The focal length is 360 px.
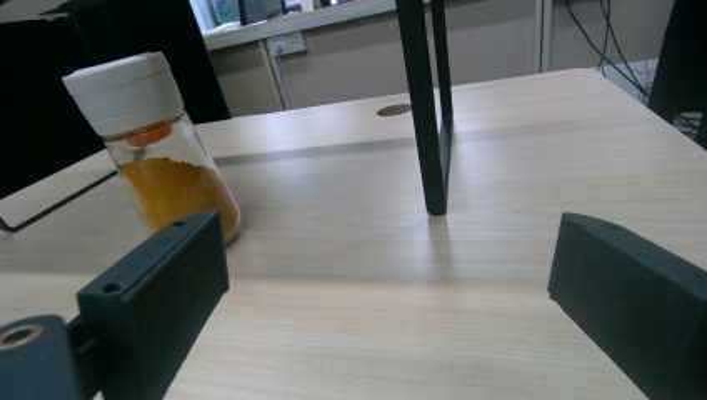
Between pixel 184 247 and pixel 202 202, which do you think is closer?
pixel 184 247

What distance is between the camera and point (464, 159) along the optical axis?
0.28 meters

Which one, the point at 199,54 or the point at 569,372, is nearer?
the point at 569,372

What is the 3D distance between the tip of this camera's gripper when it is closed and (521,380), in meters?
0.07

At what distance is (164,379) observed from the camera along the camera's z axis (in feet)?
0.22

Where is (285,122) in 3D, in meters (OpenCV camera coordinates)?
(-0.089, -0.104, 0.483)

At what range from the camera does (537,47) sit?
141.6 centimetres

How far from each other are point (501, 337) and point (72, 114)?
5.256ft

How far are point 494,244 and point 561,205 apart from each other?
2.02 inches

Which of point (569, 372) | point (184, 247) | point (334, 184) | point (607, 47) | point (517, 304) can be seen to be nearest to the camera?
point (184, 247)

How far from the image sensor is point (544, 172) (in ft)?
0.78

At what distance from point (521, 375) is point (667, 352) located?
69mm

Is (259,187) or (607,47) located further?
(607,47)

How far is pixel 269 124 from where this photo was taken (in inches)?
19.53

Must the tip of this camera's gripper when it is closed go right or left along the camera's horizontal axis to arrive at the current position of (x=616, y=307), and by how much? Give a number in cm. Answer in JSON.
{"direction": "right", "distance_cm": 4.5}

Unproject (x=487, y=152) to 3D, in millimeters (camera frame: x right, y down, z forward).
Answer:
(104, -37, 280)

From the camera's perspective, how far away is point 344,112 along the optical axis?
1.518 ft

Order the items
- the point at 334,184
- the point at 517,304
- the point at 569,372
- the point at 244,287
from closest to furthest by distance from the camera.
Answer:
the point at 569,372 < the point at 517,304 < the point at 244,287 < the point at 334,184

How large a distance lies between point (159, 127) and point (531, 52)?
1.58m

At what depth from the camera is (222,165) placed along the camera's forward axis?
1.255 ft

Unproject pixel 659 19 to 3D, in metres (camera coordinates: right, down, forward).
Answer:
(1.090, -0.645, 1.284)

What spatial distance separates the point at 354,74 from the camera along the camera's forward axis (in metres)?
1.64

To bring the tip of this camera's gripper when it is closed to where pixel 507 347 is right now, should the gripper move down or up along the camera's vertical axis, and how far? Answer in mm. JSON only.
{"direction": "down", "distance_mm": 48}

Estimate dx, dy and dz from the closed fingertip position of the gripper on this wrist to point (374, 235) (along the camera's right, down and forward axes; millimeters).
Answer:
(4, 14, 102)

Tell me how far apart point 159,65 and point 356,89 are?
5.107ft

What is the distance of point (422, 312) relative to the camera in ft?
0.51

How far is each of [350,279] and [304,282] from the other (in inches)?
1.00
